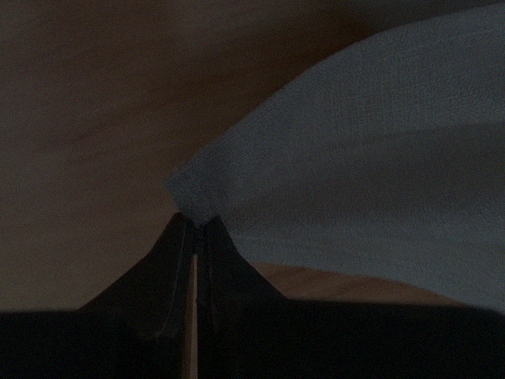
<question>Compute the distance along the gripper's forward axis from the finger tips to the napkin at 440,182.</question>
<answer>2.5 cm</answer>
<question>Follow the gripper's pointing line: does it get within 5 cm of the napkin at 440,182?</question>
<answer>no</answer>
